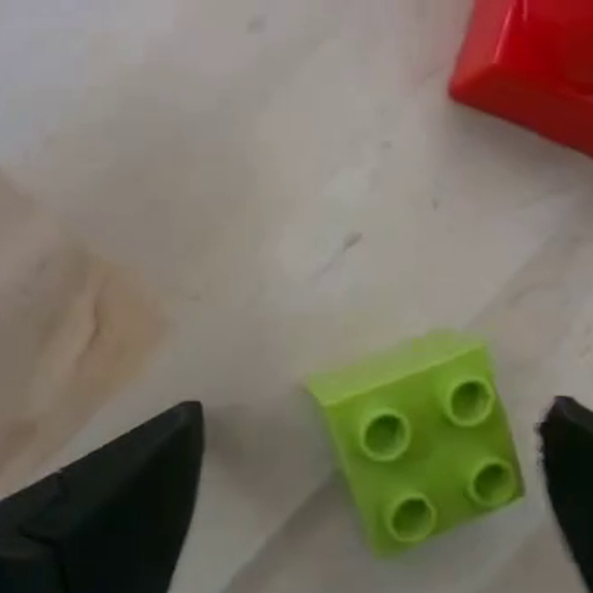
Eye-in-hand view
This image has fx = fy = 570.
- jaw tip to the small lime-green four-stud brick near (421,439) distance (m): 0.012
